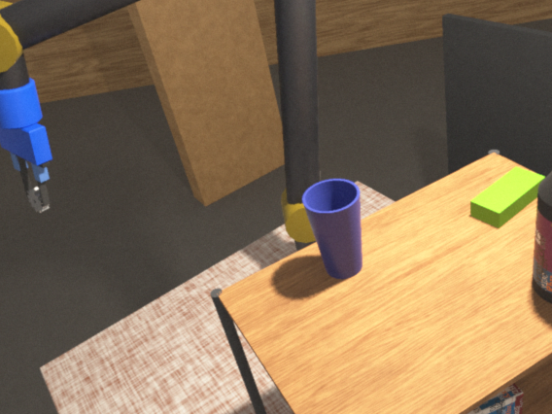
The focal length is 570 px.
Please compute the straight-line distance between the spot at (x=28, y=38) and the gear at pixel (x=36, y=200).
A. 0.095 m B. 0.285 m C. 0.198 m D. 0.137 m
B
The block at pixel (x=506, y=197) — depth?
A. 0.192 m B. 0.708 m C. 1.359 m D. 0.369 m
B
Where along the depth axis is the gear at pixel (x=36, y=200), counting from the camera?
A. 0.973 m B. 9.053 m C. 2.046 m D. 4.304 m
A
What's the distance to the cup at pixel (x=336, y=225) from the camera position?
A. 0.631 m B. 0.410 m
A
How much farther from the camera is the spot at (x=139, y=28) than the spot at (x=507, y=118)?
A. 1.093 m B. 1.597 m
A
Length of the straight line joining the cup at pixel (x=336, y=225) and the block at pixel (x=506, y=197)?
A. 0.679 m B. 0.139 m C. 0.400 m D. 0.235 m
D
